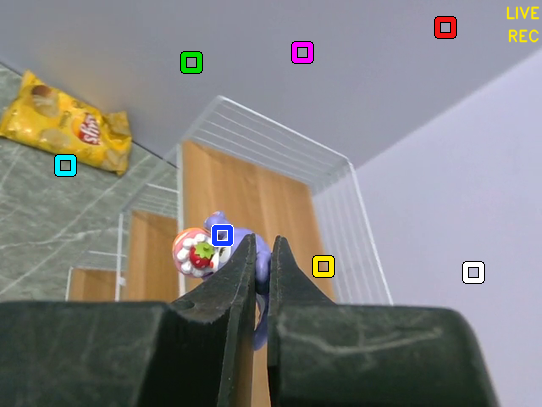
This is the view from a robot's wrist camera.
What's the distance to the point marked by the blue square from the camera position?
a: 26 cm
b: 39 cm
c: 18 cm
c: 18 cm
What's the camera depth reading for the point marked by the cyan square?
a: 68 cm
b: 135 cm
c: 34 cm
a: 68 cm
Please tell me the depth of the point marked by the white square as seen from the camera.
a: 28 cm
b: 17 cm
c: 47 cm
c: 47 cm
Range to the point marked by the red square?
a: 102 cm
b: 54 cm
b: 54 cm
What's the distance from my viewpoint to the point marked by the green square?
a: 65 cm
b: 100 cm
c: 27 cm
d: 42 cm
a: 65 cm
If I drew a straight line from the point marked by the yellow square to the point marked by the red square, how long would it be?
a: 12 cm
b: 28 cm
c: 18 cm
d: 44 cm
d: 44 cm
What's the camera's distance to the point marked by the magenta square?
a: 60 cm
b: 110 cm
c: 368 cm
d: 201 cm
a: 60 cm
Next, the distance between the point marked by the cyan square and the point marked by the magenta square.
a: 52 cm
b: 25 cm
a: 52 cm
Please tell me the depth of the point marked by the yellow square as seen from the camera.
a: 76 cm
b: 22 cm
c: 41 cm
c: 41 cm
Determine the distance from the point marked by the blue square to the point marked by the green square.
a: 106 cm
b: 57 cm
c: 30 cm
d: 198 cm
b: 57 cm
